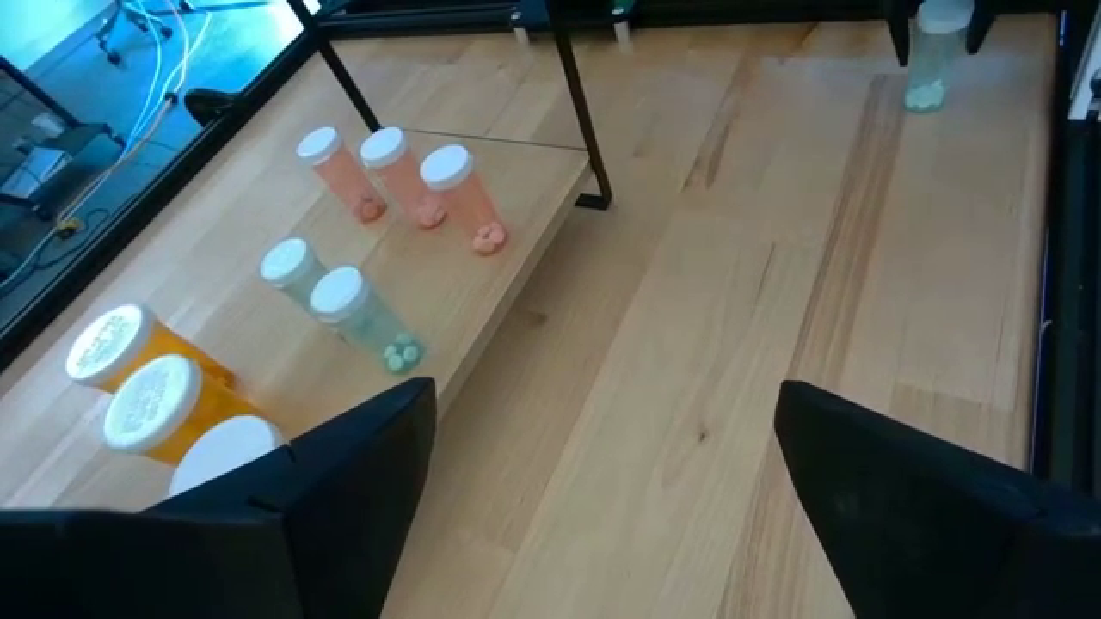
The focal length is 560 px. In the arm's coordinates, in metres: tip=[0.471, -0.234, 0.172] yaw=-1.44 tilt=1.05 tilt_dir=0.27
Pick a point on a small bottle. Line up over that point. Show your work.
Small bottle: at (449, 174)
Going straight down, the gripper lands at: (673, 600)
Error right in the picture ≈ -0.078 m
Error up in the picture ≈ 0.175 m
Picture right, in the arm's axes = (cos(yaw), sin(yaw)) = (cos(-1.44), sin(-1.44)) = (0.130, -0.991)
Picture up, in the arm's axes = (-sin(yaw), cos(yaw)) = (0.991, 0.130)
Move = error right × picture right + error up × picture up = -0.078 × (0.130, -0.991) + 0.175 × (0.991, 0.130) = (0.163, 0.100) m
New position = tip + move = (0.471, -0.234) + (0.163, 0.100) = (0.634, -0.134) m
Length of the move = √(0.163² + 0.100²) = 0.191 m
Lined up before moving (within 0.02 m)? 0.191 ≥ 0.02, so no
